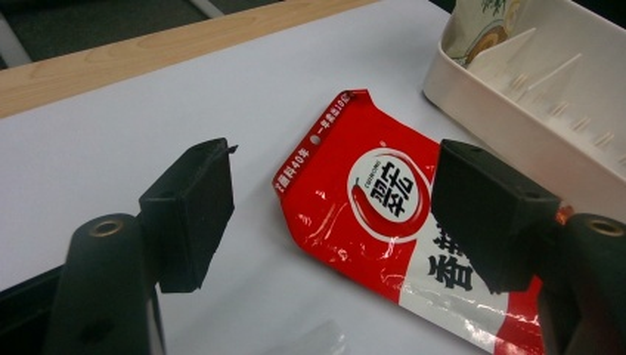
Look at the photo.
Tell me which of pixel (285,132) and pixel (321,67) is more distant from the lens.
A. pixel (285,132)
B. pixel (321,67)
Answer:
B
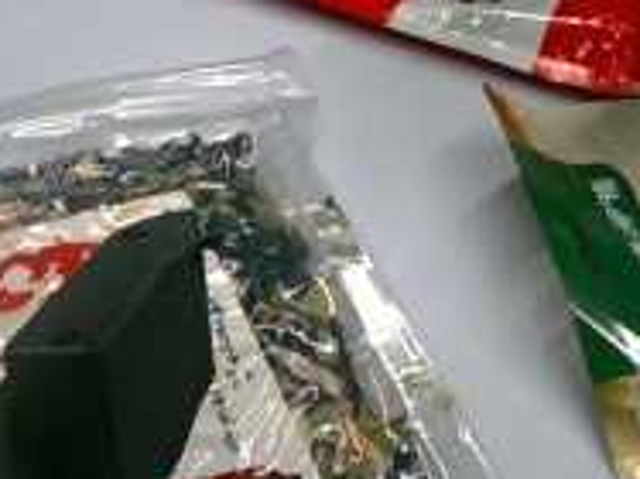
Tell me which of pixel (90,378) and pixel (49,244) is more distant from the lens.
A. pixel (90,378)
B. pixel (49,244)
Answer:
B
